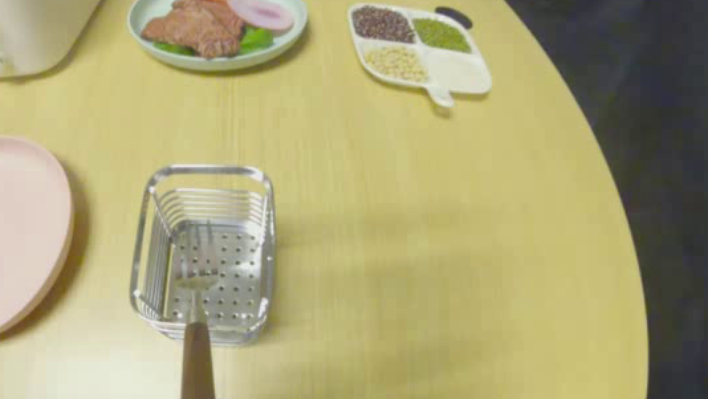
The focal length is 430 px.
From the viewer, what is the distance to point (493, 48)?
0.55m

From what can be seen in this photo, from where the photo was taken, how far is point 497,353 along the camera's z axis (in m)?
0.33

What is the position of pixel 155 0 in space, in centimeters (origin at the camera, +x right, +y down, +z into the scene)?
(-21.9, -29.4, 44.9)

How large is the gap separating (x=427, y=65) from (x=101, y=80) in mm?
356

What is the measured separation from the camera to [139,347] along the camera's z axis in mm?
270

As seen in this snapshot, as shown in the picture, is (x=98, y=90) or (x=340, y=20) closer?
(x=98, y=90)

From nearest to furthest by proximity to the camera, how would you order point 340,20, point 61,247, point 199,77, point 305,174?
point 61,247 → point 305,174 → point 199,77 → point 340,20

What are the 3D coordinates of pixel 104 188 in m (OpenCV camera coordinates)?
(-0.213, -0.014, 0.331)

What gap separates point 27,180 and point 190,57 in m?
0.21

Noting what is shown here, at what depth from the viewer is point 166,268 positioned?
0.941 ft

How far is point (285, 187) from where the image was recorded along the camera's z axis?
36.7cm

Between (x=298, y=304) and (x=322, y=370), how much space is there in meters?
0.06

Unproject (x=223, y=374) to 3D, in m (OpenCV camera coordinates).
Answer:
(-0.087, 0.143, 0.275)

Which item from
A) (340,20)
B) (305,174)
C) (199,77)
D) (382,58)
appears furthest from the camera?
(340,20)

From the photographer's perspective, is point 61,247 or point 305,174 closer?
point 61,247

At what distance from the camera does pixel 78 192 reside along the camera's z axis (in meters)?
0.32

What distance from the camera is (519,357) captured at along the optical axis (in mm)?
333

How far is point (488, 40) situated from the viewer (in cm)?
55.3

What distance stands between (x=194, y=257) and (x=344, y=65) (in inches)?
11.53

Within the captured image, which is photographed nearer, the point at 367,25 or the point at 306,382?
the point at 306,382

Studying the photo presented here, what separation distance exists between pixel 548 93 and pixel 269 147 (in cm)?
38.3

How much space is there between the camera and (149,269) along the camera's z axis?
24.1 cm

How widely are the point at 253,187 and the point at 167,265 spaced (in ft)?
0.36
